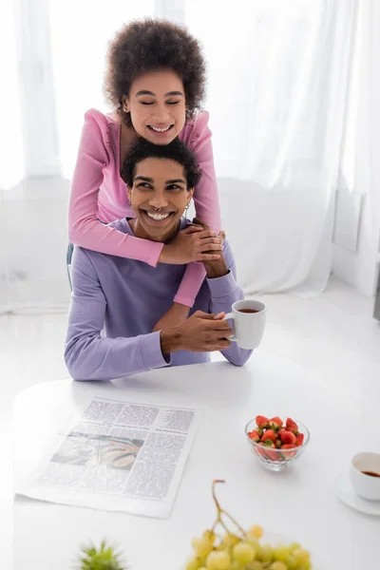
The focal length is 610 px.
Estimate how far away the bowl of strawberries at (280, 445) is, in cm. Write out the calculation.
Opposite edges: (245, 434), (309, 434)
Real size ≈ 10.4 cm
Size in the image = 309 − 245 = 64 px
Distance = focal length × real size ÷ size in the image = 610 × 10.4 ÷ 64 = 99.1 cm
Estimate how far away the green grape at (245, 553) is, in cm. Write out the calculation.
Opposite edges: (243, 542), (243, 565)
Real size ≈ 2.3 cm
Size in the image = 565 − 542 = 23 px
Distance = focal length × real size ÷ size in the image = 610 × 2.3 ÷ 23 = 61.0 cm
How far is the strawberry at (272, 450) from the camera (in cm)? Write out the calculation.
Opposite edges: (267, 440), (276, 460)
Real size ≈ 3.3 cm
Size in the image = √((276 − 267)² + (460 − 440)²) = 22 px
Distance = focal length × real size ÷ size in the image = 610 × 3.3 ÷ 22 = 91.5 cm
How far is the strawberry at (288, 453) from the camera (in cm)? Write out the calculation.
Opposite edges: (280, 450), (299, 450)
Real size ≈ 3.0 cm
Size in the image = 299 − 280 = 19 px
Distance = focal length × real size ÷ size in the image = 610 × 3.0 ÷ 19 = 96.3 cm
